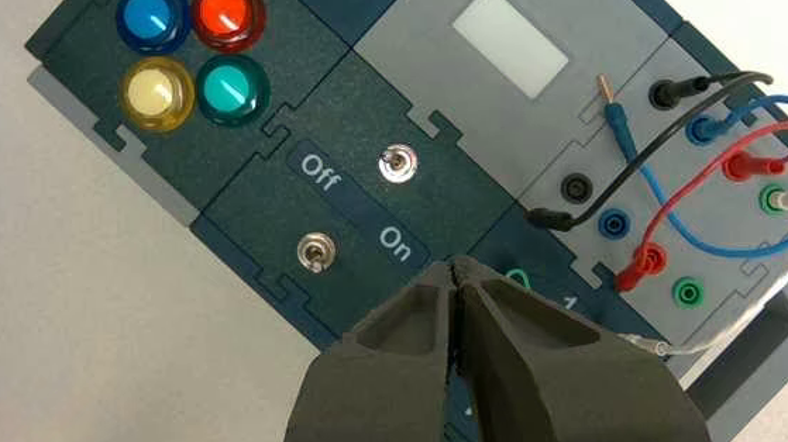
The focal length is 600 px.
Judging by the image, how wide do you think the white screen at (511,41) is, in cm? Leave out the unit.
2.5
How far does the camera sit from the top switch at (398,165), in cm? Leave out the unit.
26.3
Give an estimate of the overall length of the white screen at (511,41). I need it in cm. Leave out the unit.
4.9
